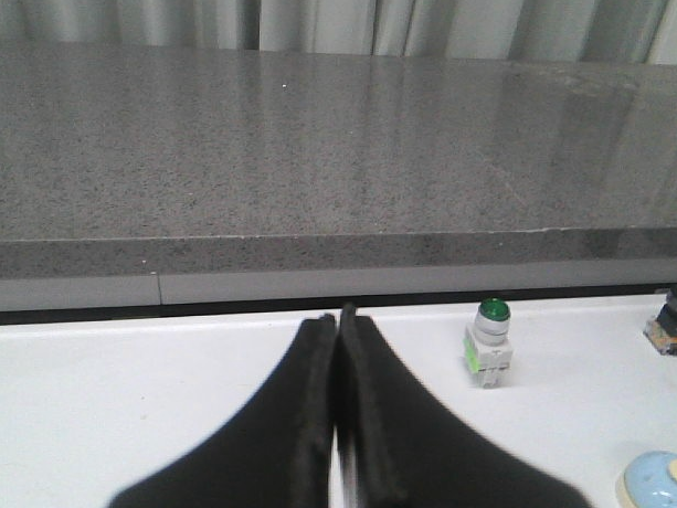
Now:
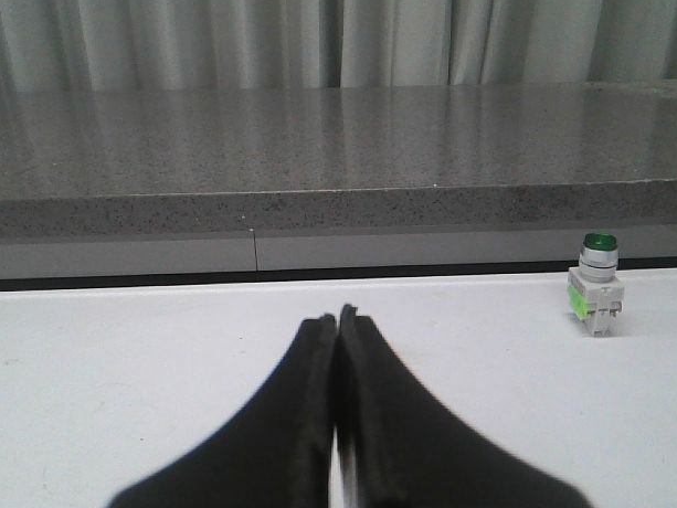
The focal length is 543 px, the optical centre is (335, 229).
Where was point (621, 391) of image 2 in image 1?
hidden
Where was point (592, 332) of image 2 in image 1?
[482, 384]
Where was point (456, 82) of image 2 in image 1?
[380, 51]
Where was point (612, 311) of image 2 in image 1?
[501, 369]
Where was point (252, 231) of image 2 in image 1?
[153, 273]
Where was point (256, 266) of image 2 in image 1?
[157, 300]
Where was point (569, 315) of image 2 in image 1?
[463, 360]
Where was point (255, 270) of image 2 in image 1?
[156, 304]
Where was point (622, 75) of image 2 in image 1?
[541, 52]
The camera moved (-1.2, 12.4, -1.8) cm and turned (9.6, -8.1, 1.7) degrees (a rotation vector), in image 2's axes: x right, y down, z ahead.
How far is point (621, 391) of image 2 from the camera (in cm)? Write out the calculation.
Same point in image 1: hidden, so can't triangulate
Estimated depth ≈ 38.6 cm
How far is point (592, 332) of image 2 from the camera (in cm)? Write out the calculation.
Same point in image 1: (482, 384)
Lens distortion: small
Corrected for the turn = (482, 384) rotated by (-9.6, 8.1, -1.7) degrees = (588, 494)
Disparity in y = 494 - 332 = 162 px
Pixels from centre = 494 - 229 = 265 px
Depth = (focal length × move down - pixels from centre × move ahead) / disparity = (543 × 12.4 - 265 × (-1.8)) / 162 = (6733.2 - (-477)) / 162 = 7210.2 / 162 = 44.5 cm
